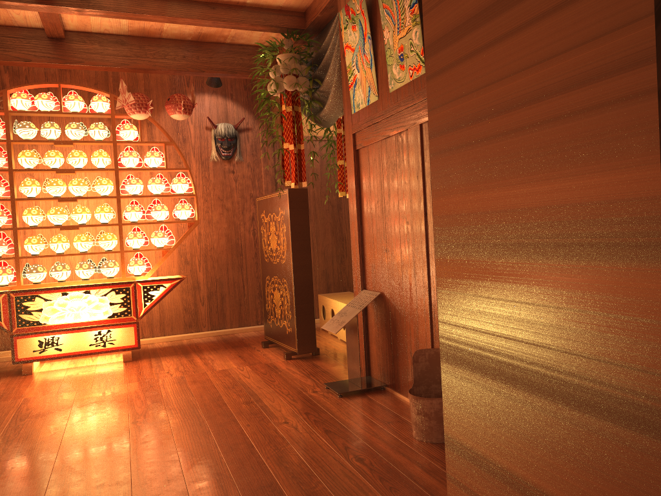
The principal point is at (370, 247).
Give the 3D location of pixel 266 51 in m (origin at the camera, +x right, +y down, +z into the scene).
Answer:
(-0.77, -1.46, 4.23)

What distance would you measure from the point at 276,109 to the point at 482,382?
567cm

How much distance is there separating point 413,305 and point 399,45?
4.24ft

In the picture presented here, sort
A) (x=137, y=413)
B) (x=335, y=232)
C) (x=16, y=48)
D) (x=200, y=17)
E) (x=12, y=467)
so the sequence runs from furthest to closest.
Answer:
(x=335, y=232)
(x=16, y=48)
(x=200, y=17)
(x=137, y=413)
(x=12, y=467)

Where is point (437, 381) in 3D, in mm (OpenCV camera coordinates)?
(308, 614, 2629)

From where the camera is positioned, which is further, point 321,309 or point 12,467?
point 321,309

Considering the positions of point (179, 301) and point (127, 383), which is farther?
point (179, 301)

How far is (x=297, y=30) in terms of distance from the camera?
4132 millimetres

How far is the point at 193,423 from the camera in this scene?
2850 mm

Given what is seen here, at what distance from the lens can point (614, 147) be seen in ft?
0.81

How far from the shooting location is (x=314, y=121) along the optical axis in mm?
4248

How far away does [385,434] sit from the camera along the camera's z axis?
8.37ft

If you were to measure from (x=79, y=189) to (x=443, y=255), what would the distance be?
4.74 metres

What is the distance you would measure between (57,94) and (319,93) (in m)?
2.52

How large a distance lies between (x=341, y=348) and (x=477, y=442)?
4216 mm

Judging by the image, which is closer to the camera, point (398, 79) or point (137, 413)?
point (398, 79)

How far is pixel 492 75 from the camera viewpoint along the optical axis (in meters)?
0.32

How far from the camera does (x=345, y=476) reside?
7.01 ft

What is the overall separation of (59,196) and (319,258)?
245 cm

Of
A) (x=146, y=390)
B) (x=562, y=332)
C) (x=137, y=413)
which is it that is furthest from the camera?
(x=146, y=390)

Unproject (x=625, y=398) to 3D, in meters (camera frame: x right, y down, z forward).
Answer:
(0.11, 0.07, 0.25)

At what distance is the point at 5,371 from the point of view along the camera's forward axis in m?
4.35

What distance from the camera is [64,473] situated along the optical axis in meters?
2.31
